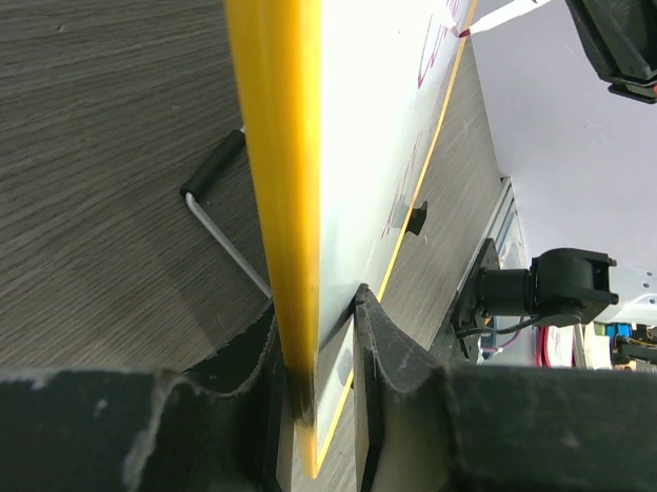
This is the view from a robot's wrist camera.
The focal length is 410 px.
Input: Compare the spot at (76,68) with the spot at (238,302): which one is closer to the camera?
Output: spot at (76,68)
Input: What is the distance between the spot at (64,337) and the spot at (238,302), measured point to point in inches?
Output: 3.5
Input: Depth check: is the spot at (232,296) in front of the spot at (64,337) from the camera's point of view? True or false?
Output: false
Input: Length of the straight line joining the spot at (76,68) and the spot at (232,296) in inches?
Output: 5.0
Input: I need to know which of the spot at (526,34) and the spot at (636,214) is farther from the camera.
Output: spot at (636,214)
